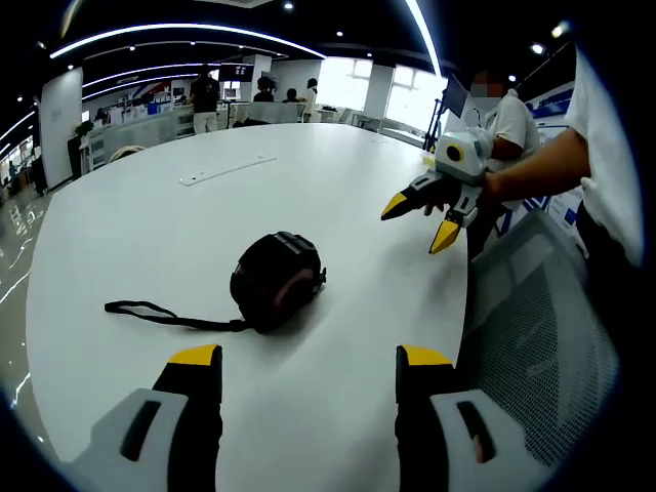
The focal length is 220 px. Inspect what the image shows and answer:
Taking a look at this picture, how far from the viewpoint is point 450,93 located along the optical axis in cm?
137.8

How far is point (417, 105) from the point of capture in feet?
13.899

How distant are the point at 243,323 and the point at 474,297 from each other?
0.353 metres

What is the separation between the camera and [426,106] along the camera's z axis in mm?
4133

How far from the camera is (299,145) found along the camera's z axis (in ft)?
2.580

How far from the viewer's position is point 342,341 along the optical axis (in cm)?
20.4

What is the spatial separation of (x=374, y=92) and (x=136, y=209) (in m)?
6.292

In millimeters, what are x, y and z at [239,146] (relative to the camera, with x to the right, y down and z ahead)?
(-290, -380, 682)

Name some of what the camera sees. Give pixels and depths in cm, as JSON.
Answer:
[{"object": "tape measure", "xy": [274, 293], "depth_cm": 16.4}]

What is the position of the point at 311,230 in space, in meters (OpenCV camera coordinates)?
(-0.013, -0.033, 0.342)

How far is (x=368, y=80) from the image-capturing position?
4.516 metres

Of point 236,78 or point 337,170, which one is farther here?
point 236,78

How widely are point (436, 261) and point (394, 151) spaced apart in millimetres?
996

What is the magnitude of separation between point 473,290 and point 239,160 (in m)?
0.653

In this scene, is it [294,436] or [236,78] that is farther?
[236,78]

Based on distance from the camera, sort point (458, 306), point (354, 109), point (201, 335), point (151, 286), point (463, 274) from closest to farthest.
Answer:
1. point (201, 335)
2. point (151, 286)
3. point (458, 306)
4. point (463, 274)
5. point (354, 109)

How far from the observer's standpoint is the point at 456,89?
1.366m

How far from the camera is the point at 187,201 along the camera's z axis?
14.00 inches
